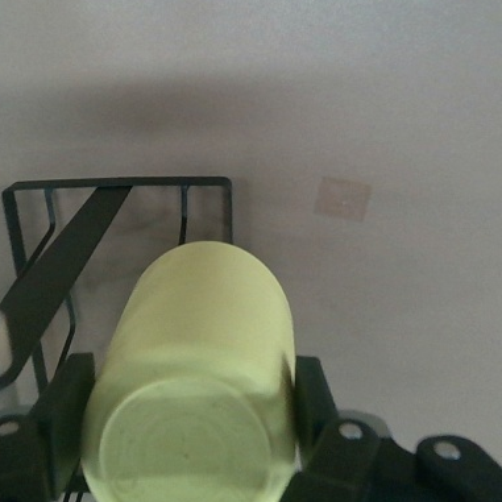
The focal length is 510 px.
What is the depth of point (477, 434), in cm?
34.9
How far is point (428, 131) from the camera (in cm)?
28.4
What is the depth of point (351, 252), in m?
0.308
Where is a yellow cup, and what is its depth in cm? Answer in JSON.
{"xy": [194, 377], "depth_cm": 12.7}
